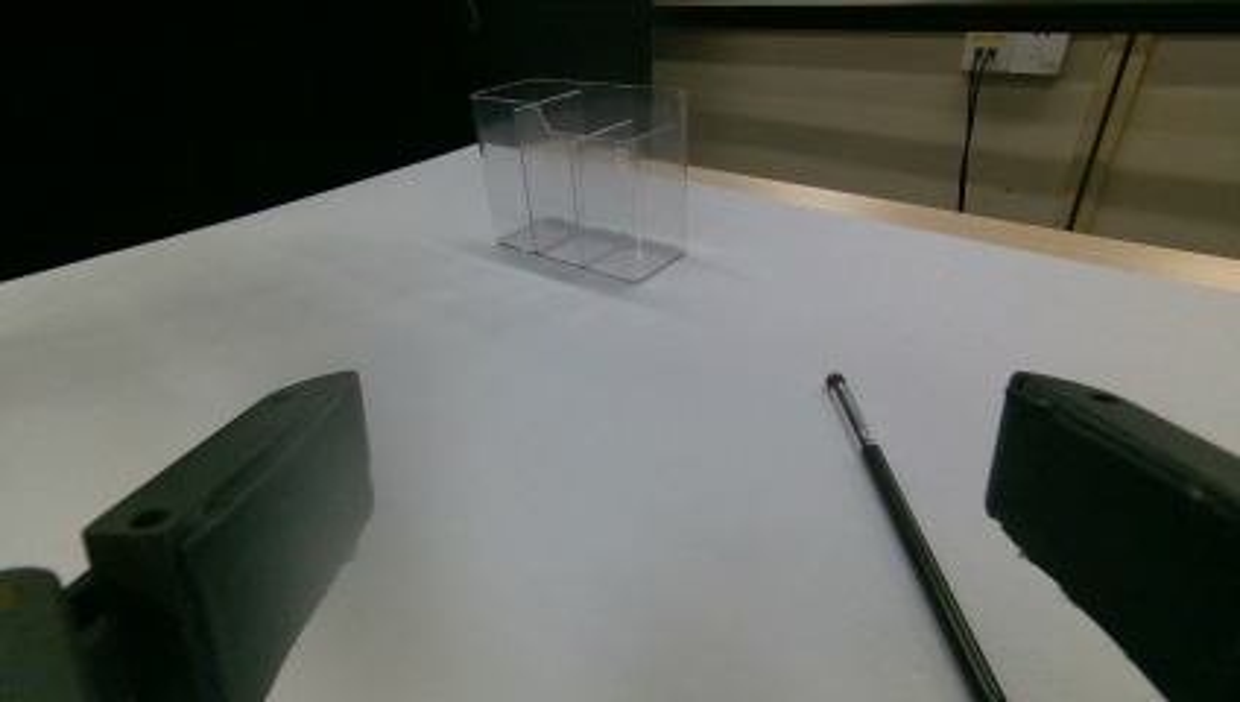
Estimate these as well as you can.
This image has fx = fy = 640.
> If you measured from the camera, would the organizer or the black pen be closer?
the black pen
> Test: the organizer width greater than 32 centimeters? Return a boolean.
false
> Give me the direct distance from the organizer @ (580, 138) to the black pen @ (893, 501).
24.4 centimeters
